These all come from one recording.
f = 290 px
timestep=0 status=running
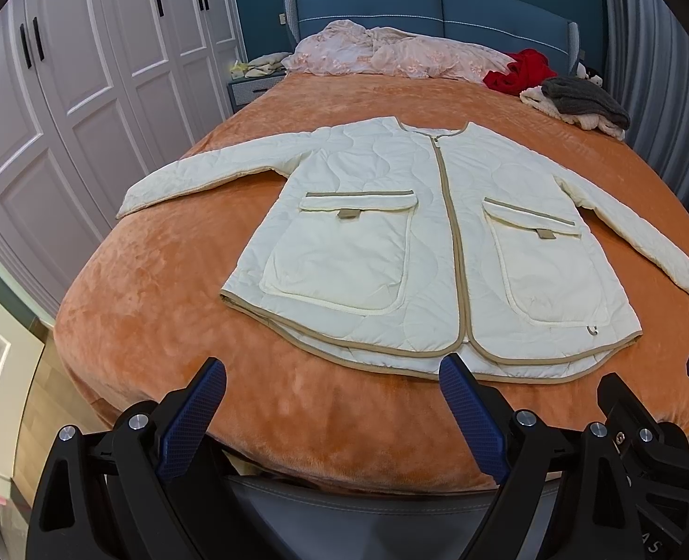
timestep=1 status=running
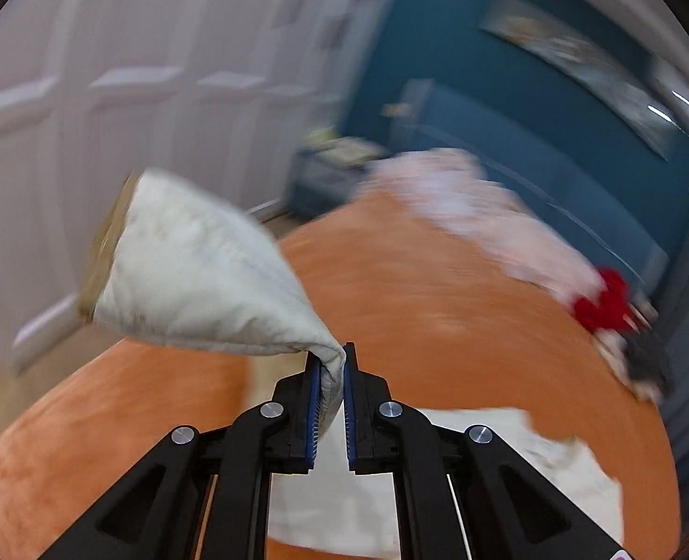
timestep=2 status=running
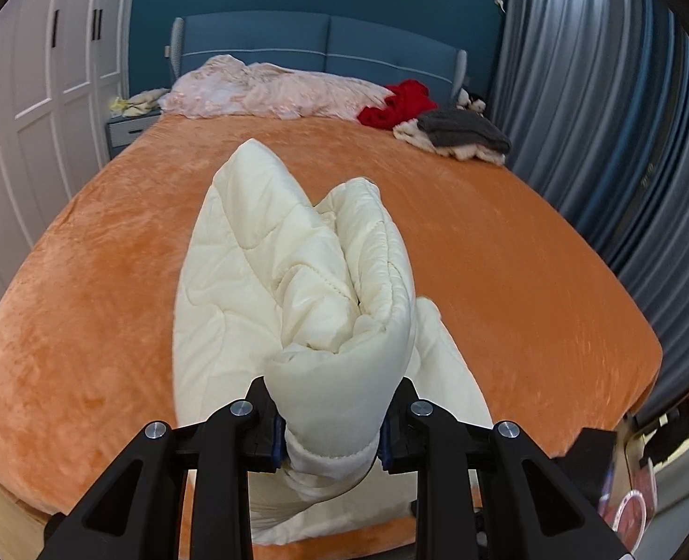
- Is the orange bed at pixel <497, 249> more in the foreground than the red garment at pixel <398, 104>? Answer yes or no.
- yes
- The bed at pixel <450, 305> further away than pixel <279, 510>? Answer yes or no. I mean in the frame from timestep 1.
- yes
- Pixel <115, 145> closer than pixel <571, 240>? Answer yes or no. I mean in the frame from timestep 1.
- yes
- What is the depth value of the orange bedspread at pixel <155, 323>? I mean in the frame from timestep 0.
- about 0.287 metres
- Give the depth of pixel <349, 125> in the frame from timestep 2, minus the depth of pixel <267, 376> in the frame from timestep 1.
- 0.852 metres
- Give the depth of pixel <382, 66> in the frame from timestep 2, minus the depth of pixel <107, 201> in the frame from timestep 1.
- 0.816 metres
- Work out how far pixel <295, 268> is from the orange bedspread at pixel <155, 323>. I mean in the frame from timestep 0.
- about 0.182 metres
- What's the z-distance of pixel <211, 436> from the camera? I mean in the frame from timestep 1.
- about 0.064 metres
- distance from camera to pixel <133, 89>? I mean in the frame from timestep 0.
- about 0.818 metres
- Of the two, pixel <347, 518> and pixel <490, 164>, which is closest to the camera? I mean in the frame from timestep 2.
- pixel <347, 518>
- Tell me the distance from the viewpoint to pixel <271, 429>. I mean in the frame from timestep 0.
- about 0.224 metres
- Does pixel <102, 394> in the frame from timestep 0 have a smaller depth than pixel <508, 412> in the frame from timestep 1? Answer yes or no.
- yes
